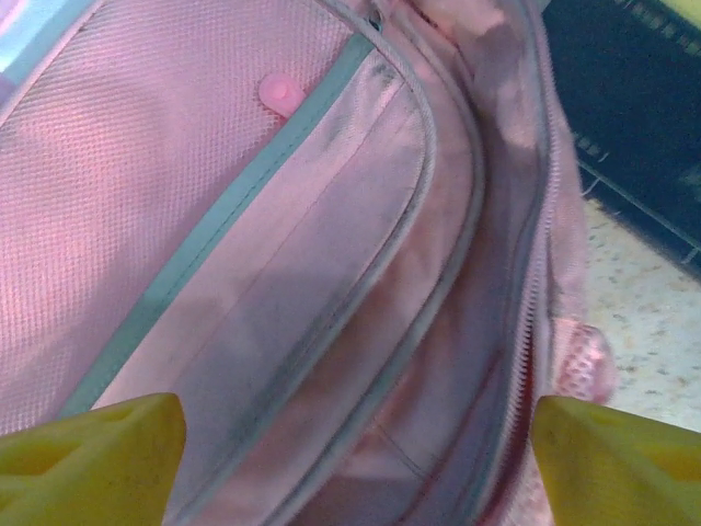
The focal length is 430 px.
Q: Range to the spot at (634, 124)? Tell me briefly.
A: Somewhere near 18.5 centimeters.
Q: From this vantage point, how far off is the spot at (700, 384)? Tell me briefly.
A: Estimated at 17.8 centimeters.
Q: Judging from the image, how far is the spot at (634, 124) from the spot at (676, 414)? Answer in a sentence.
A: They're about 12.5 centimeters apart.
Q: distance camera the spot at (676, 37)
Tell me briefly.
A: 18.3 centimeters, roughly.
